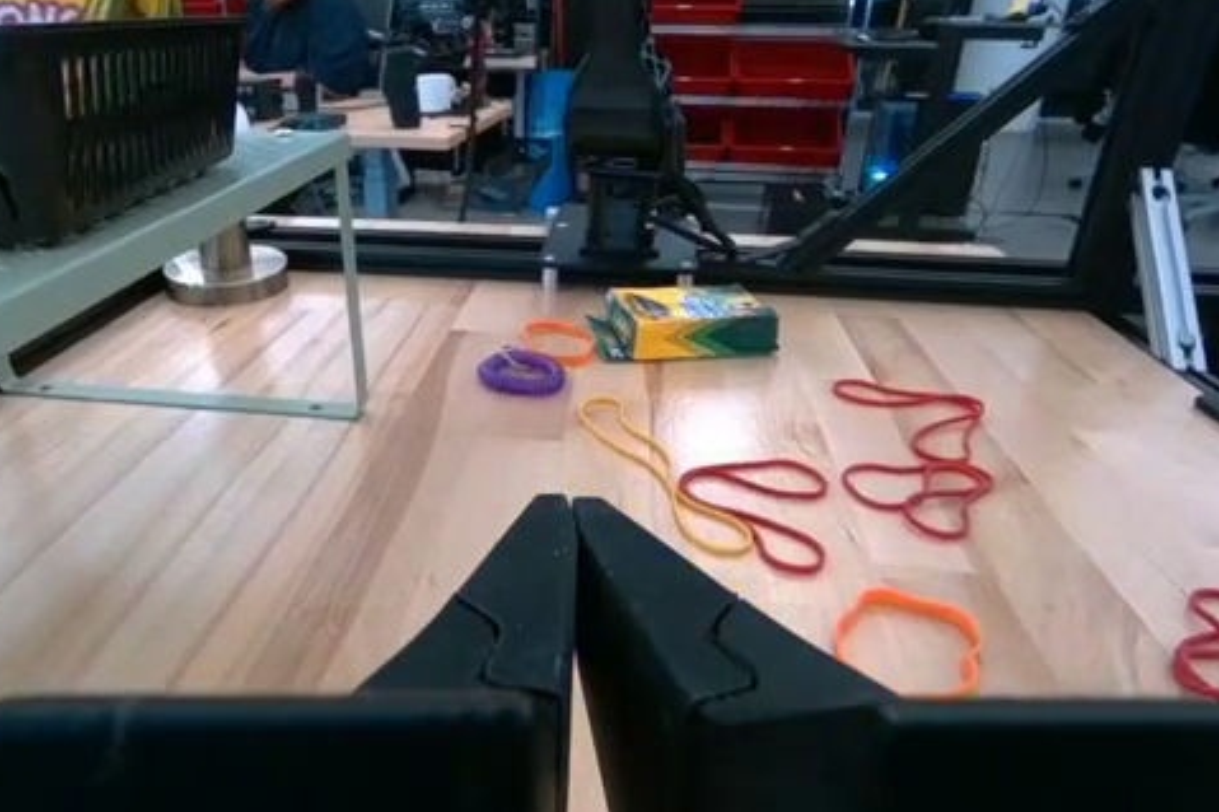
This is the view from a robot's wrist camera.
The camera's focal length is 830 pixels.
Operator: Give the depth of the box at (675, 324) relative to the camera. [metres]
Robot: 0.525
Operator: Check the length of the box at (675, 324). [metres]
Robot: 0.109
